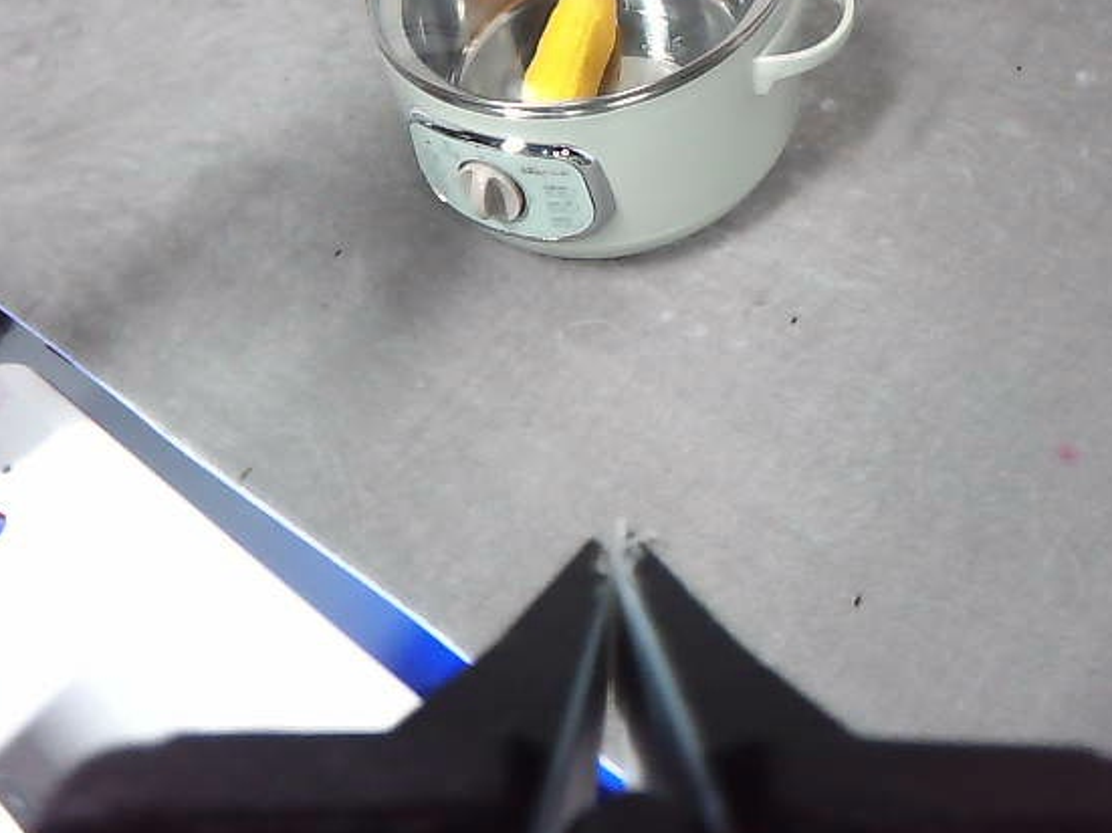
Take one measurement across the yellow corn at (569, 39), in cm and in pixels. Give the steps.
Real size ≈ 4.1 cm
Edge pixels: (543, 30), (609, 53)
Apparent size = sqrt((609 - 543)^2 + (53 - 30)^2) = 70 px
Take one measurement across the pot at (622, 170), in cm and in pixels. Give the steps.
Real size ≈ 21.9 cm
Edge pixels: (392, 80), (800, 80)
Apparent size = 800 - 392 = 408 px
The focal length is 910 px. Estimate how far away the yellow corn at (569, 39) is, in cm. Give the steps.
Distance from the camera = focal length * real size / apparent size = 910 * 4.1 / 70 = 53.3 cm
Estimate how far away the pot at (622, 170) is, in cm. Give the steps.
Distance from the camera = focal length * real size / apparent size = 910 * 21.9 / 408 = 48.8 cm
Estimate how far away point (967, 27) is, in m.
0.610
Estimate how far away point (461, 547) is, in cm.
48.4
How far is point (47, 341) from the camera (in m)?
0.586
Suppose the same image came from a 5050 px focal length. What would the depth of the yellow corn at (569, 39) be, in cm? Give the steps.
Distance from the camera = focal length * real size / apparent size = 5050 * 4.1 / 70 = 295.8 cm
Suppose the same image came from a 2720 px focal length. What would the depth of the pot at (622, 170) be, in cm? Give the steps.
Distance from the camera = focal length * real size / apparent size = 2720 * 21.9 / 408 = 146.0 cm
